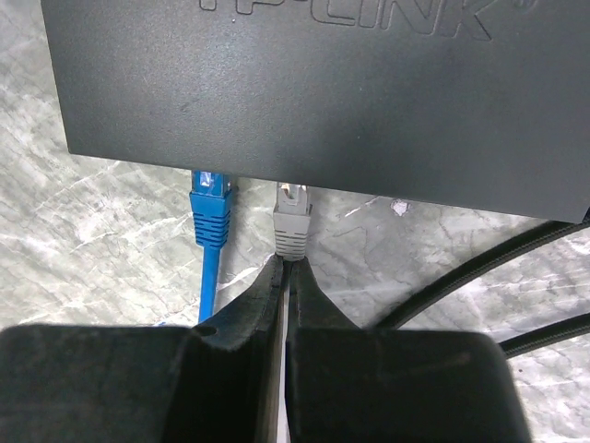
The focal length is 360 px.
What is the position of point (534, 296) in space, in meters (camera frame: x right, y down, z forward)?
(0.095, 0.031, 0.146)

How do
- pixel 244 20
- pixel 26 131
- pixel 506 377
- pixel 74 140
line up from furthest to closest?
pixel 26 131 → pixel 74 140 → pixel 244 20 → pixel 506 377

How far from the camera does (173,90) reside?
103mm

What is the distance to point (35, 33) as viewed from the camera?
0.409 feet

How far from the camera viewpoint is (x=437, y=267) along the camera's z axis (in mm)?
145

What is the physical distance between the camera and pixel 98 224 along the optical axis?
0.156 metres

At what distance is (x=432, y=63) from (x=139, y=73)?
0.265 ft

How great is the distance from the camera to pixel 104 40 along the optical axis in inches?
3.91

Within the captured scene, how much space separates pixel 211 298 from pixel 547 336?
138 millimetres

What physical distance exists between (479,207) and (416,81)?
0.141 ft

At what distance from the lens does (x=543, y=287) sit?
0.144 metres

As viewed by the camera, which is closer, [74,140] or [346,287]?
[74,140]

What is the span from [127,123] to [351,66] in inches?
2.69

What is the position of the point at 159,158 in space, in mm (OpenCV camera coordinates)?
(-45, -19, 113)

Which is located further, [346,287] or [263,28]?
[346,287]

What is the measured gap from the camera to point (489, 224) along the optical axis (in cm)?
13.5

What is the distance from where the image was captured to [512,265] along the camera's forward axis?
141mm

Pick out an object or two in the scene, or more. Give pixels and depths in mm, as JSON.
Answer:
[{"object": "blue plug", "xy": [210, 208], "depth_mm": 131}, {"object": "switch", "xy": [313, 93], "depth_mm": 100}, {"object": "grey plug", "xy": [293, 221], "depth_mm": 129}]
